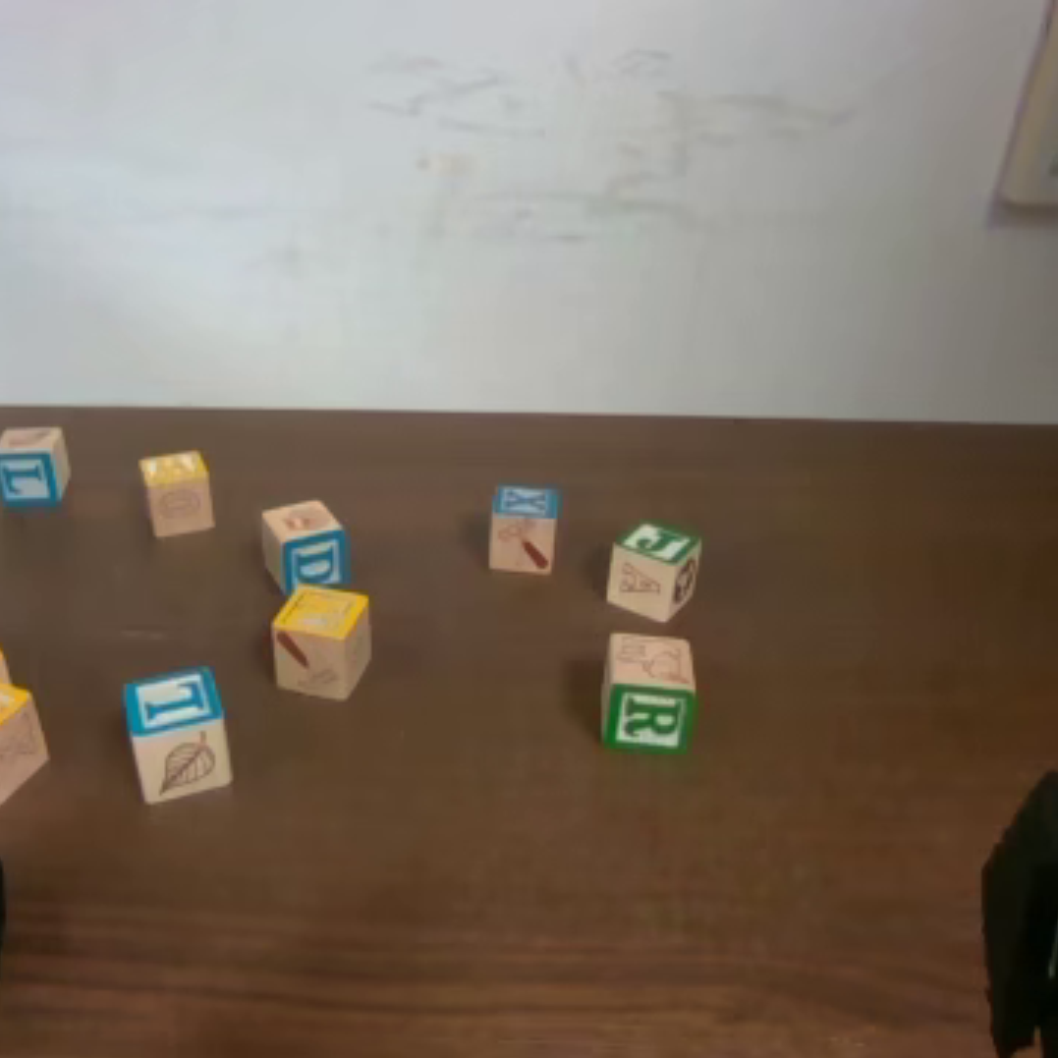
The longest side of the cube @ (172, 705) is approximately 4.2 cm.
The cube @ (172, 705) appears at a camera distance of 32.3 cm.
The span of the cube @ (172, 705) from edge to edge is 2.9 cm.
